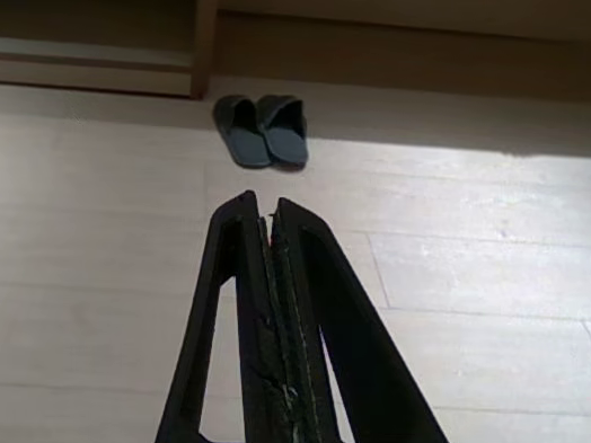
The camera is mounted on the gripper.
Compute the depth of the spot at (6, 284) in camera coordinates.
103.4 centimeters.

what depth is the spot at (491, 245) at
131.9 centimeters.

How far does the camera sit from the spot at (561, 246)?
134.8 centimeters.

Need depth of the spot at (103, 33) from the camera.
162.9 centimeters.

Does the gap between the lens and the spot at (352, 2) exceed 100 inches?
No.

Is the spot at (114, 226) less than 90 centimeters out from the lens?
No.

